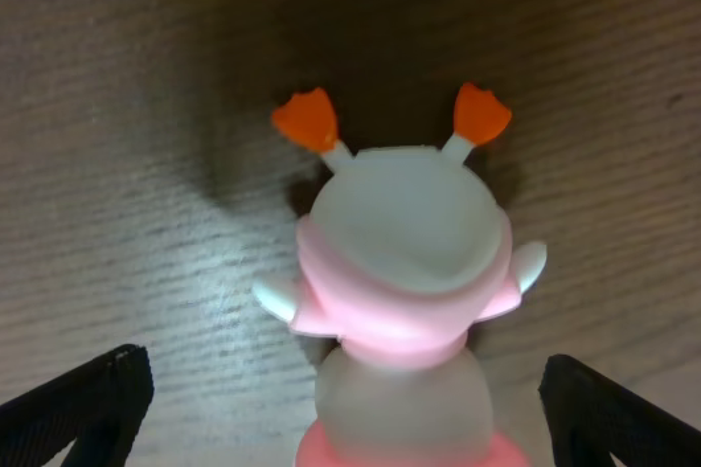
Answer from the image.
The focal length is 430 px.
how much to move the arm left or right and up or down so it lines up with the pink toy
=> 0.6 in right / 0.9 in up
